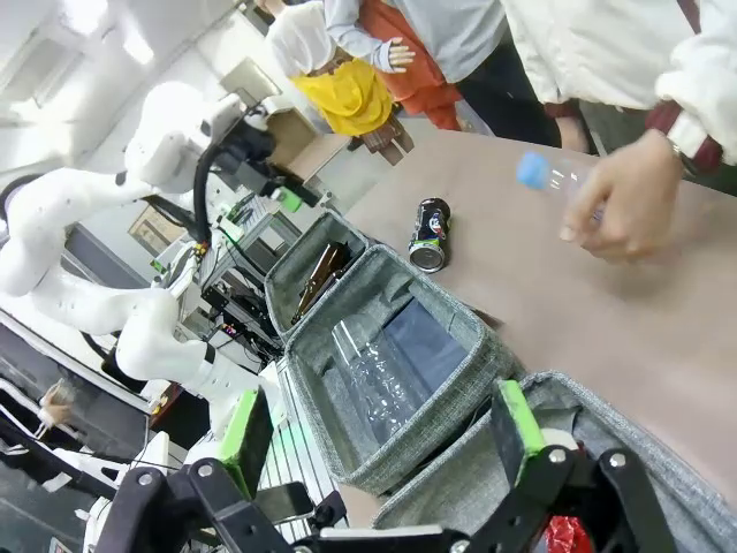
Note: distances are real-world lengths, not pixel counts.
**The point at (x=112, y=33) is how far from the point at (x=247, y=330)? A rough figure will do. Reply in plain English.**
Straight-line distance, the point at (x=247, y=330) to the point at (x=112, y=33): 9 feet.

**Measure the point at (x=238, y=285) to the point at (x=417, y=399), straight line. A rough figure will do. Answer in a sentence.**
The point at (x=238, y=285) and the point at (x=417, y=399) are 7 feet apart.

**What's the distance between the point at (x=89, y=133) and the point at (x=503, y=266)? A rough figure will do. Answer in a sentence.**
The actual distance between the point at (x=89, y=133) and the point at (x=503, y=266) is close to 15 feet.

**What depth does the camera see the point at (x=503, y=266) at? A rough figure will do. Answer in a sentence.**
The estimated depth of the point at (x=503, y=266) from the camera is 2 feet.

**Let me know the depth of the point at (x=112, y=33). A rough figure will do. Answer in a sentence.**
From the lens, the point at (x=112, y=33) is about 8 feet away.

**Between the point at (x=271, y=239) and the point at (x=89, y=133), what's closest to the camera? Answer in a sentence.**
Of the point at (x=271, y=239) and the point at (x=89, y=133), the camera is closer to the point at (x=271, y=239).

